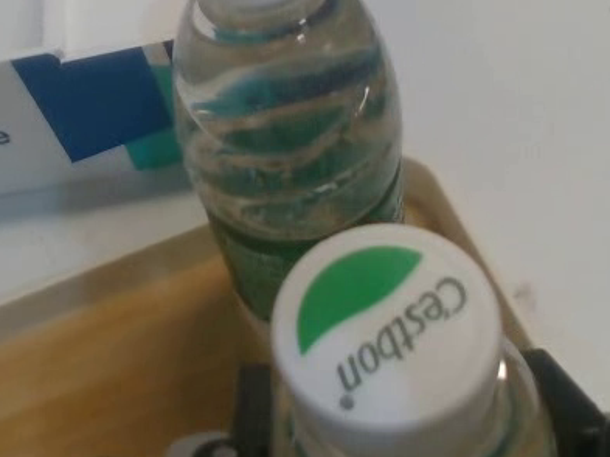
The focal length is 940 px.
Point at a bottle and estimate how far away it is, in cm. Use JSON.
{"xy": [287, 101], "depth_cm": 22.0}
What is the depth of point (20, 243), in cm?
39.6
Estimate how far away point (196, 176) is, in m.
0.254
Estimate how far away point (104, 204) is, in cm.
39.7
